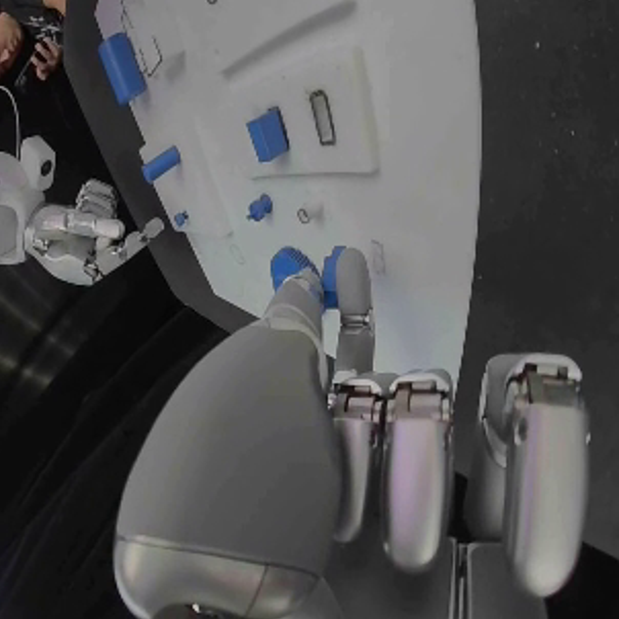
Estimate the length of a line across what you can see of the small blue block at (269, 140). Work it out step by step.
Actual size ≈ 2.0 cm
Edge pixels: (262, 117), (275, 155)
Size in pixels = √((275 − 262)² + (155 − 117)²) = 40 px
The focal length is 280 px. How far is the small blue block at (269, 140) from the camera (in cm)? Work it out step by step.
Depth = focal length × actual size ÷ size in pixels = 280 × 2.0 ÷ 40 = 14.0 cm
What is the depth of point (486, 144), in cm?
9.3
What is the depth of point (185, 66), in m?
0.174
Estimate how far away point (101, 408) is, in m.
1.023
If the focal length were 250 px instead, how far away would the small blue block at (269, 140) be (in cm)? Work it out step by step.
Depth = focal length × actual size ÷ size in pixels = 250 × 2.0 ÷ 40 = 12.5 cm
